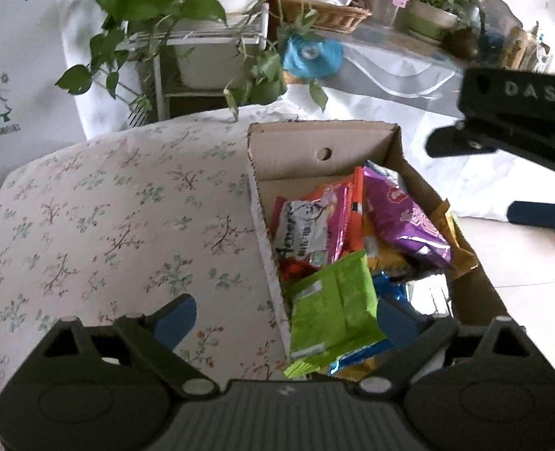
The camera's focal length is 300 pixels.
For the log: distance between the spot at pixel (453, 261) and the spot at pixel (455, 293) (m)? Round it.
Approximately 0.05m.

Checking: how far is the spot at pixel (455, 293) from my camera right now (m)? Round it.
Approximately 0.27m.

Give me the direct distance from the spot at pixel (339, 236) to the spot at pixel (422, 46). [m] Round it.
Approximately 0.61m.

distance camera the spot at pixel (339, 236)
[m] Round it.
Approximately 0.22m.

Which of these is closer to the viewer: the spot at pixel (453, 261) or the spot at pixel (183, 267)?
The spot at pixel (453, 261).

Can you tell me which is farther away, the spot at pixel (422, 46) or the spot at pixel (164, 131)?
The spot at pixel (422, 46).

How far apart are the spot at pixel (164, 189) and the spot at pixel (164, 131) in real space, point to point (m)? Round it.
Approximately 0.16m.

